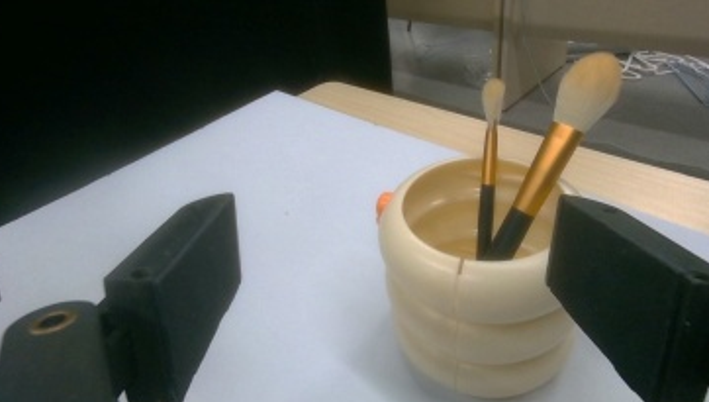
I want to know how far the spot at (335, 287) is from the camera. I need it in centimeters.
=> It's roughly 30.7 cm from the lens.
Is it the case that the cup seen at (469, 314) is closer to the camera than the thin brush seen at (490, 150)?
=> Yes
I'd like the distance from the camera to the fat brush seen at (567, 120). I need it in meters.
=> It's about 0.198 m away.
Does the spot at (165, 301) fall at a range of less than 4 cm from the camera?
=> No
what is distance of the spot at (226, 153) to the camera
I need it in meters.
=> Roughly 0.479 m.
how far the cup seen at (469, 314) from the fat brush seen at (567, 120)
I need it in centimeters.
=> ~10.1 cm
